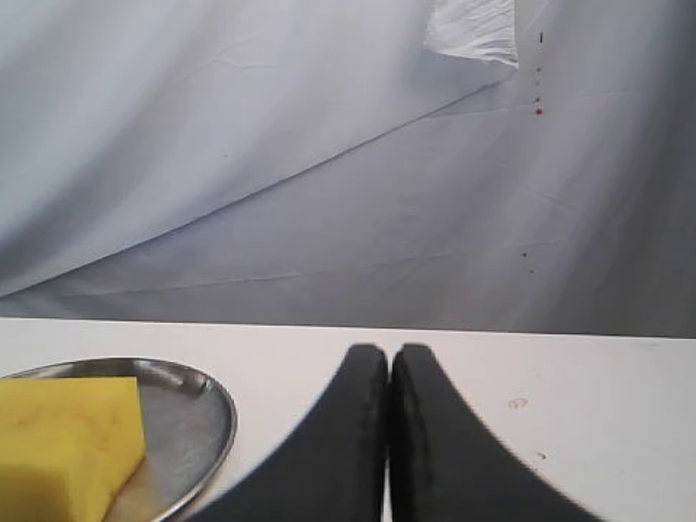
For point x=333, y=176 versus point x=423, y=434, the deeper object is point x=333, y=176.
For point x=185, y=207 versus point x=198, y=397, the deeper object is point x=185, y=207.
In this image, the depth of point x=619, y=10 is roughly 1.12 m.
The distance separating point x=333, y=176 and point x=169, y=150 is roughly 0.28 m.
distance from point x=185, y=207 to point x=484, y=304 is roughly 0.56 m
Point x=423, y=434 and point x=198, y=397 sit about 0.54 m from each other.
Seen from the camera, point x=169, y=150 lies at a depth of 1.24 m.
Point x=484, y=304 has a depth from the camera of 1.29 m.
